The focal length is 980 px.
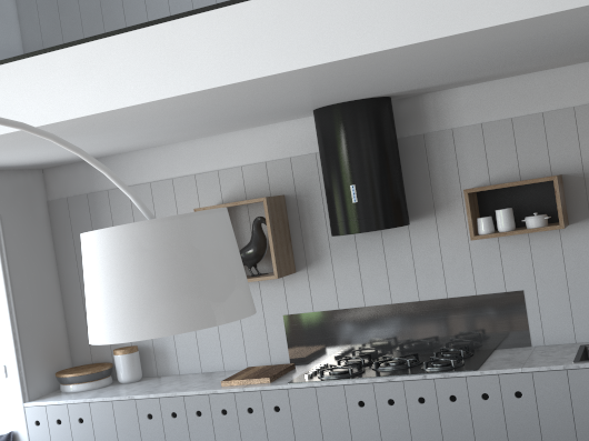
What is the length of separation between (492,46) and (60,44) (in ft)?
5.57

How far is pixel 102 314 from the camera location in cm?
243

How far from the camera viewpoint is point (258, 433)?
204 inches

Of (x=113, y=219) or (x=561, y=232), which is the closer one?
(x=561, y=232)

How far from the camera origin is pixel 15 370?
225 inches

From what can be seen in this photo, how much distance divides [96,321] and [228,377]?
10.6 ft

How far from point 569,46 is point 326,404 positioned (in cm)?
209

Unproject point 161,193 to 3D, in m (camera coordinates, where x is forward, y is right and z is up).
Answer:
(5.93, -0.81, 0.16)

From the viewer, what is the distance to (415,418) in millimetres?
4900

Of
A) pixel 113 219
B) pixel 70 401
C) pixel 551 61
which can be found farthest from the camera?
pixel 113 219

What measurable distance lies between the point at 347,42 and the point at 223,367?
285 centimetres

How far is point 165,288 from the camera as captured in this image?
93.7 inches

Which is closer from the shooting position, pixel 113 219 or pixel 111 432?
pixel 111 432

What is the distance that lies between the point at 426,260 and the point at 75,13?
2.41 metres

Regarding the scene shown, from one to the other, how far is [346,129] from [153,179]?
143 centimetres

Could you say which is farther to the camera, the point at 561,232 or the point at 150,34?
the point at 561,232

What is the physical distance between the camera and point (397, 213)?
513 centimetres

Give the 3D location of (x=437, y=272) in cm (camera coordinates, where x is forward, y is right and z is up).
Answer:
(540, 76, -28)

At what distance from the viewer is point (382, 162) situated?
5101mm

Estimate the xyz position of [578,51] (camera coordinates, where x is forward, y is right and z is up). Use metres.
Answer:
(4.55, 1.25, 0.75)

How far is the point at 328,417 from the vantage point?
5.05 metres

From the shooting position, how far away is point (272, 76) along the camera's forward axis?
3.66 m

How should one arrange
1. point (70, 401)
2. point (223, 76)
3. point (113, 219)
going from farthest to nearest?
point (113, 219)
point (70, 401)
point (223, 76)
